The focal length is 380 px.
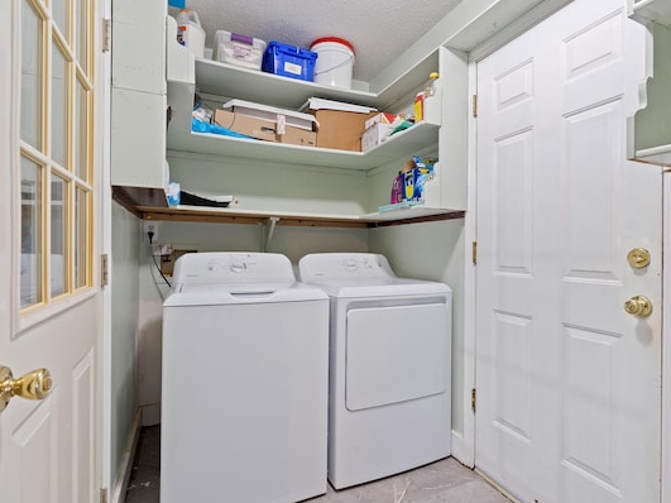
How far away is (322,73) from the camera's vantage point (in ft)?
7.64

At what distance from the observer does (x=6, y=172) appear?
2.14 feet

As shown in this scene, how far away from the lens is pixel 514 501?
5.48 ft

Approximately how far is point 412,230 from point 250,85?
4.25ft

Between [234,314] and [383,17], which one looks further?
[383,17]

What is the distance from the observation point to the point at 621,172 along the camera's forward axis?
1288 millimetres

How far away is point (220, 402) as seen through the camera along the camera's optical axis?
1.57 metres

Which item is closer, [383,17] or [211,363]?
[211,363]

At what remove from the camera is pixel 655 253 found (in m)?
1.19

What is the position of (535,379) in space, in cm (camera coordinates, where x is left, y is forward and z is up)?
(-86, 161, -55)

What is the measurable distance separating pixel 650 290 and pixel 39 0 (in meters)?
1.83

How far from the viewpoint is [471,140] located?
1.93 m

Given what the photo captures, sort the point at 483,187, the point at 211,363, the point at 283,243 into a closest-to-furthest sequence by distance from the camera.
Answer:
the point at 211,363
the point at 483,187
the point at 283,243

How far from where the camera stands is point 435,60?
1.98 metres

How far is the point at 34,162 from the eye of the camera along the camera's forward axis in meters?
0.85

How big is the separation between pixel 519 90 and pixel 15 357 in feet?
6.34

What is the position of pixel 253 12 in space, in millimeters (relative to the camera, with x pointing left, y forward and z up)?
(439, 2080, 1286)

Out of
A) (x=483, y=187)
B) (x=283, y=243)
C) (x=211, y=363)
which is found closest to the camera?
(x=211, y=363)

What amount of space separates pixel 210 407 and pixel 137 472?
76cm

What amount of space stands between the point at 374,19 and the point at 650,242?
67.8 inches

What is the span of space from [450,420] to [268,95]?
2.15 metres

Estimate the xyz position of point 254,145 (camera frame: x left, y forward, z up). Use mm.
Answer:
(458, 2202, 601)
